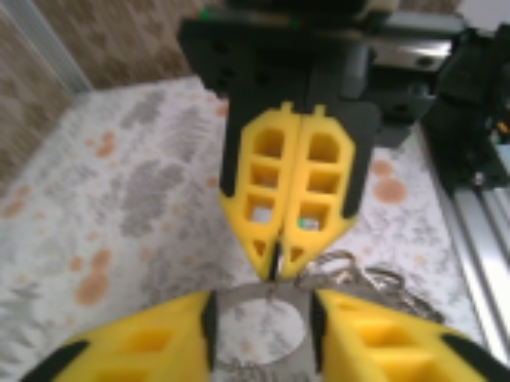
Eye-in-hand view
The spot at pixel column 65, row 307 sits 0.388 metres from the camera.
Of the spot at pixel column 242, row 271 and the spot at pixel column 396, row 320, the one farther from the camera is the spot at pixel column 242, row 271.
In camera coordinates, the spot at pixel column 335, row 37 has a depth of 0.105 metres.
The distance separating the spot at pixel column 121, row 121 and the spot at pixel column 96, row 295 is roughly 0.375 metres.
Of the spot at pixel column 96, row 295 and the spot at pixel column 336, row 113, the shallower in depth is the spot at pixel column 336, row 113.
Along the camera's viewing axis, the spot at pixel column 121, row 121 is 0.632 metres out.
